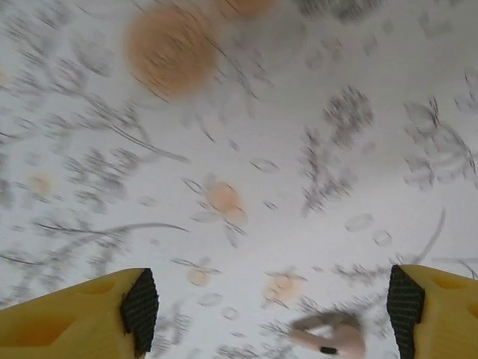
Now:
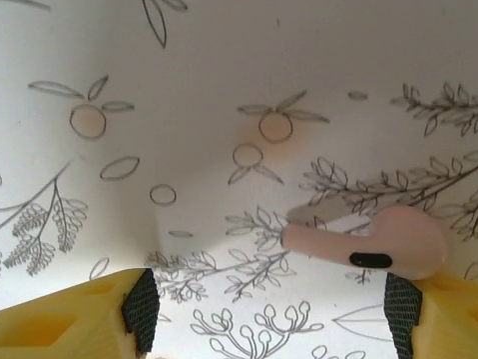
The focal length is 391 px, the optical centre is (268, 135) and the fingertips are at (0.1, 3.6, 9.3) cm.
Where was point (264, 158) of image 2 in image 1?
[279, 296]
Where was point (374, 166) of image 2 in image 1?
[329, 300]
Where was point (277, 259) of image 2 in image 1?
[287, 349]
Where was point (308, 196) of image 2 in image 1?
[300, 315]
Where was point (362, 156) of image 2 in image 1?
[323, 296]
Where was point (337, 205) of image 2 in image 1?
[314, 319]
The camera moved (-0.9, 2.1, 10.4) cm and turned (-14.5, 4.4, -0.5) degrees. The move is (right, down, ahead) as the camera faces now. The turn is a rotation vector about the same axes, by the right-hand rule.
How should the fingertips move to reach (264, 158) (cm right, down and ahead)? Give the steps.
In image 1: (279, 296)
Lens distortion: small
Without the rotation = (279, 296) rotated by (14.5, -4.4, 0.5) degrees = (248, 189)
Disparity in y = 189 - 158 = 31 px
Pixels from centre = 189 - 135 = 54 px
Depth = (focal length · move down - pixels from centre · move ahead) / disparity = (391 · 2.1 - 54 · 10.4) / 31 = (821.1 - 561.6) / 31 = 259.5 / 31 = 8.4 cm
Right of the camera = (x - centre x) · depth / focal length = (264 - 268) · 8.4 / 391 = -0.1 cm
Down from the camera = (y - centre y) · depth / focal length = (158 - 135) · 8.4 / 391 = 0.5 cm
From the fingertips = (right, down, depth) - fingertips = (-0.1, 0.5, 8.4) - (0.1, 3.6, 9.3) = (-0.2, -3.1, -0.9) cm
Between the fingers? no
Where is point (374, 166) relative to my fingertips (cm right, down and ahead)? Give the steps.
In image 1: (329, 300)
Lens distortion: small
Without the rotation = (329, 300) rotated by (14.5, -4.4, 0.5) degrees = (294, 192)
Disparity in x = 294 - 374 = -80 px
Pixels from centre = 294 - 268 = 26 px
Depth = (focal length · move right - pixels from centre · move ahead) / disparity = (391 · (-0.9) - 26 · 10.4) / (-80) = (-351.9 - 270.4) / (-80) = -622.3 / (-80) = 7.8 cm
Right of the camera = (x - centre x) · depth / focal length = (374 - 268) · 7.8 / 391 = 2.1 cm
Down from the camera = (y - centre y) · depth / focal length = (166 - 135) · 7.8 / 391 = 0.6 cm
From the fingertips = (right, down, depth) - fingertips = (2.1, 0.6, 7.8) - (0.1, 3.6, 9.3) = (2.0, -3.0, -1.5) cm
Between the fingers? no
